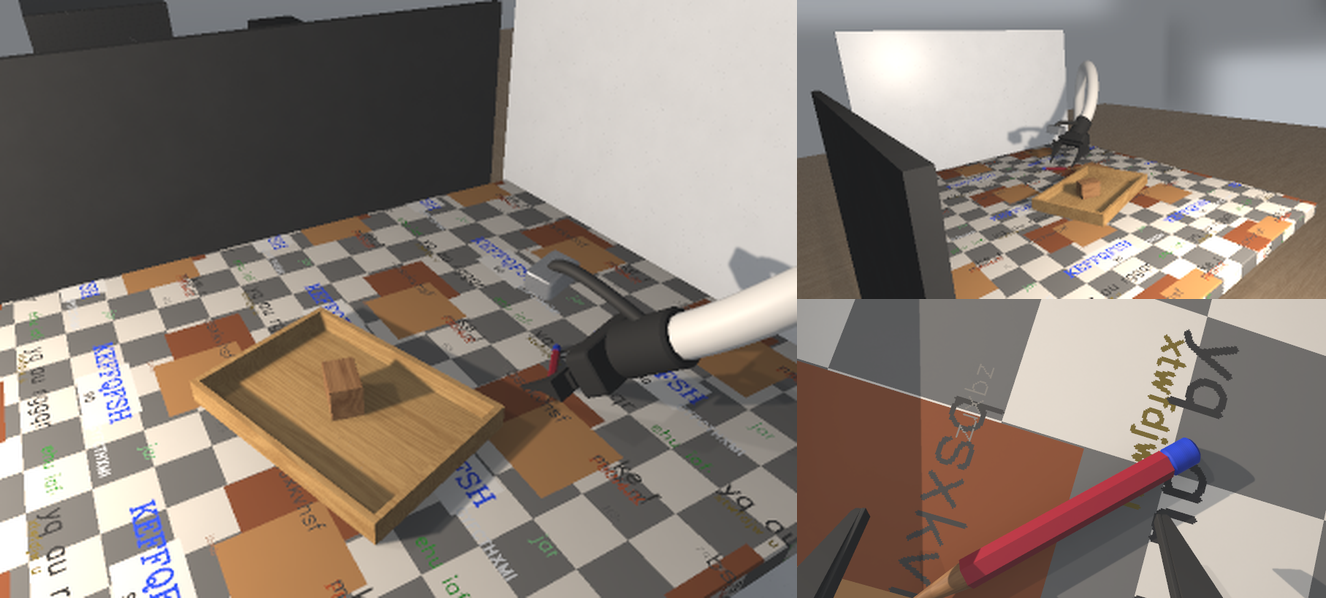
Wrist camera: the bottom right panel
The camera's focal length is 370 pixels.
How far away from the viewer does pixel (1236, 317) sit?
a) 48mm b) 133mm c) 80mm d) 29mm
b

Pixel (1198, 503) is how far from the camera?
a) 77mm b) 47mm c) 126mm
c

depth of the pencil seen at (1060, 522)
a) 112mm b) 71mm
a

